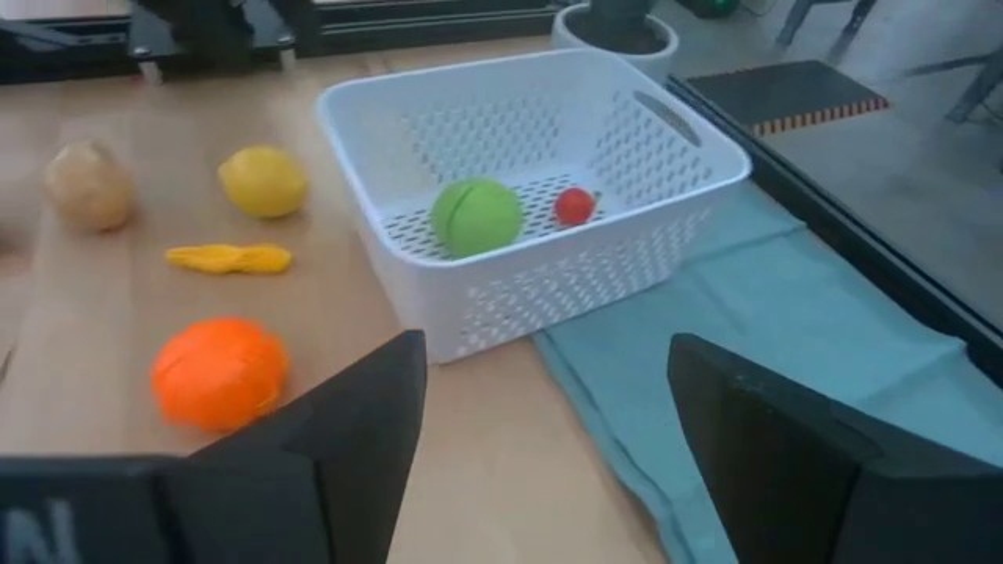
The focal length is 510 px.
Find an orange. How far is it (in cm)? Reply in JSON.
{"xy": [221, 365], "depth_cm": 21.3}
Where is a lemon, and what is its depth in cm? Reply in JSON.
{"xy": [262, 177], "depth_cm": 29.9}
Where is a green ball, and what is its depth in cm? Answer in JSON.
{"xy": [475, 210], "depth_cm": 28.6}
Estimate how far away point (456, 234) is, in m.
0.289
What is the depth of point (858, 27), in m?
3.184
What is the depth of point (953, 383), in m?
0.286
